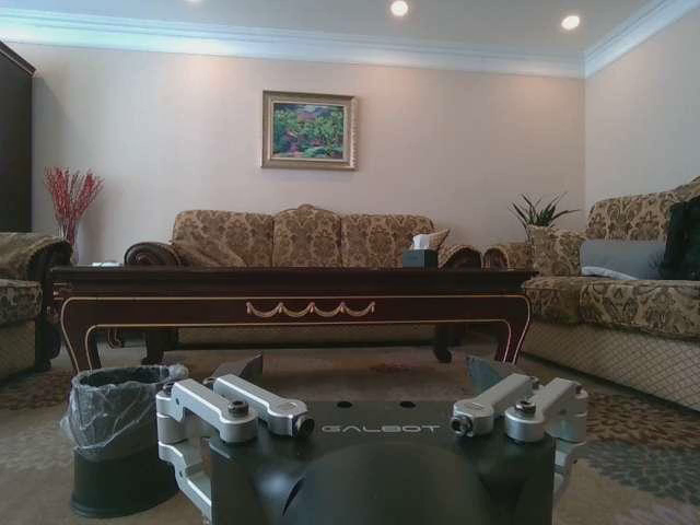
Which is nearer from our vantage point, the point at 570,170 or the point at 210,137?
the point at 210,137

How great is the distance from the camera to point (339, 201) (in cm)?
366.7

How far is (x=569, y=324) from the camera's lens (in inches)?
78.51

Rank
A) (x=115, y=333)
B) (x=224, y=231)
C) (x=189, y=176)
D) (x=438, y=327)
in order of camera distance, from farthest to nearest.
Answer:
(x=189, y=176)
(x=224, y=231)
(x=115, y=333)
(x=438, y=327)

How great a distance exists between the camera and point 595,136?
384.1 cm

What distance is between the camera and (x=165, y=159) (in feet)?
11.437

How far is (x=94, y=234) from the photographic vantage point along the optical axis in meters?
3.405

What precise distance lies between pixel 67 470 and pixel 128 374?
291mm

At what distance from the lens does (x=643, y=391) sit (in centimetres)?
161.0

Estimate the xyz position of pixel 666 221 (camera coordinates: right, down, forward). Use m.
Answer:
(1.655, -0.226, 2.180)

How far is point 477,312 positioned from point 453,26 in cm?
293.9

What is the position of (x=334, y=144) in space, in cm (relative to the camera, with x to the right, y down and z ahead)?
(-9.0, -102.9, 365.9)

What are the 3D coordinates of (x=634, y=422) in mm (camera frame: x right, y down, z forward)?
(949, 515, 1386)

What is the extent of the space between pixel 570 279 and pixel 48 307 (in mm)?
2521

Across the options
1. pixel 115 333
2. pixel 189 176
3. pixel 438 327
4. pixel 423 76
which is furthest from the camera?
pixel 423 76

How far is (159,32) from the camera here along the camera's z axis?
137.01 inches

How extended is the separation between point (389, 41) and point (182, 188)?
7.180 feet

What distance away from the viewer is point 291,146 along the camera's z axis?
3.615 meters

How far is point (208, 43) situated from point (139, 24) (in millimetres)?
546

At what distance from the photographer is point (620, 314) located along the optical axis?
1640 millimetres

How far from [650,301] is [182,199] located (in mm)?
3203

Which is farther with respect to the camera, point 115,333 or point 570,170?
point 570,170

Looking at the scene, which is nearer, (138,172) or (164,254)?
(164,254)
